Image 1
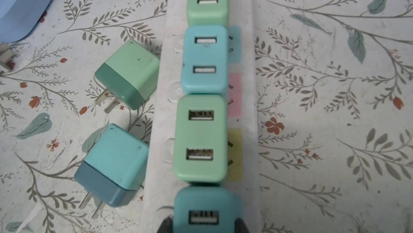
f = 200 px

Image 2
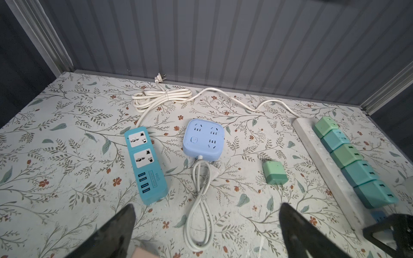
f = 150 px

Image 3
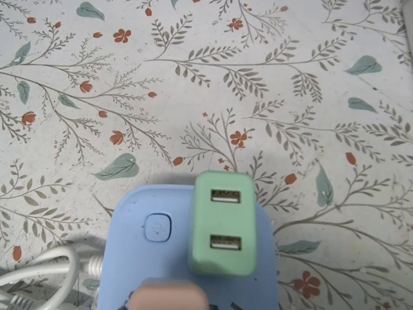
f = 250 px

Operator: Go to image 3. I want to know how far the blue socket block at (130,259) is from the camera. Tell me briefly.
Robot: The camera is 14.5 cm from the blue socket block at (130,259).
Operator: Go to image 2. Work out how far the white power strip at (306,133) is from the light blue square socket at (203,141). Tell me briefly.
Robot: Best guess: 30.4 cm.
